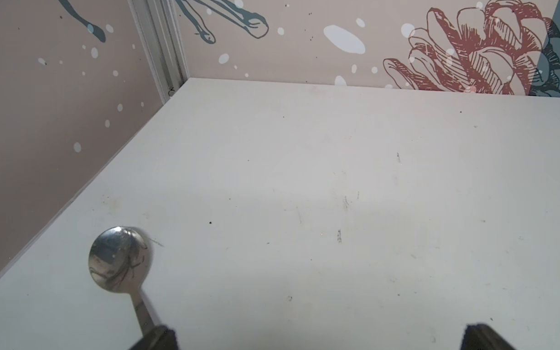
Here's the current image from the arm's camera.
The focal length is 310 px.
(1) The surface at (542, 43) or the round-bowled metal spoon near (120, 259): which one is farther away from the camera?
Solution: surface at (542, 43)
(2) Find the distance between the round-bowled metal spoon near (120, 259) and the surface at (192, 260). I need it in cm. Digits only.
Solution: 4.9
(3) Please give distance of the bare white tabletop near (363, 178) from the surface at (326, 206). I need it in cm. Digits only.
Solution: 5.0
(4) From where this photo was taken, how far away is the bare white tabletop near (363, 178) (cm)? Digits only.
Solution: 29.1
(5) If I'm looking through this camera, how far away is the surface at (520, 275) (cm)? Digits only.
Solution: 20.2
(6) From the camera's point of view, is the surface at (326, 206) or the surface at (25, 73) farther away?
Solution: surface at (25, 73)
(7) Let me know whether the surface at (192, 260) is farther from the camera than 10 centimetres.
Solution: yes
